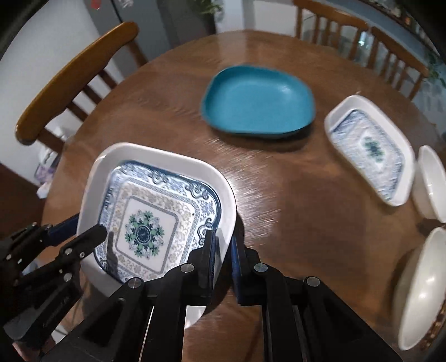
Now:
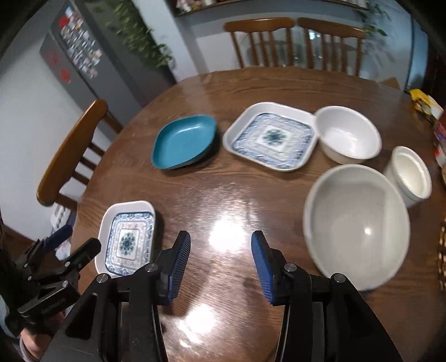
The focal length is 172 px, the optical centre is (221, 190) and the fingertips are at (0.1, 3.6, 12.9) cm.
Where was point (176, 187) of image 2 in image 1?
[236, 166]
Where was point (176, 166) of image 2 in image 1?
[244, 133]
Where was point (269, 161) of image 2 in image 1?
[370, 179]
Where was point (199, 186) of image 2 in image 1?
[280, 179]
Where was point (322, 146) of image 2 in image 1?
[416, 188]
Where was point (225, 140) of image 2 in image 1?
[327, 126]
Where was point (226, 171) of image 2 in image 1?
[320, 171]
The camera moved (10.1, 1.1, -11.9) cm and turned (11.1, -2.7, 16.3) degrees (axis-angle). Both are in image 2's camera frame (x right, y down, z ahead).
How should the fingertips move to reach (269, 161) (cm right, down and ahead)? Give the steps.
Same point in image 1: (370, 179)
Lens distortion: too large to triangulate
Estimated depth ≈ 26.4 cm
Right of the camera ≈ 7.7 cm
Down from the camera ≈ -4.7 cm
Offset = (right, down, depth) − fingertips = (7.7, -4.7, 26.4) − (0.1, 3.6, 12.9) = (7.6, -8.3, 13.5) cm
Between the fingers? no
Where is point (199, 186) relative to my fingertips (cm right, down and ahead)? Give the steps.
Same point in image 1: (280, 179)
Lens distortion: small
Corrected for the turn = (280, 179) rotated by (-11.1, 2.7, -16.3) degrees = (288, 195)
Shift in x = 288 − 199 = 89 px
Pixels from centre = 288 − 221 = 67 px
Depth = (focal length × move right − pixels from centre × move ahead) ÷ shift = (172 × 10.1 − 67 × (-11.9)) ÷ 89 = (1737.2 − (-797.3)) ÷ 89 = 2534.5 ÷ 89 = 28.5 cm
Right of the camera = (x − centre x) × depth ÷ focal length = (199 − 221) × 28.5 ÷ 172 = -3.6 cm
Down from the camera = (y − centre y) × depth ÷ focal length = (186 − 190) × 28.5 ÷ 172 = -0.7 cm
Offset = (right, down, depth) − fingertips = (-3.6, -0.7, 28.5) − (0.1, 3.6, 12.9) = (-3.7, -4.3, 15.6) cm
Between the fingers? no
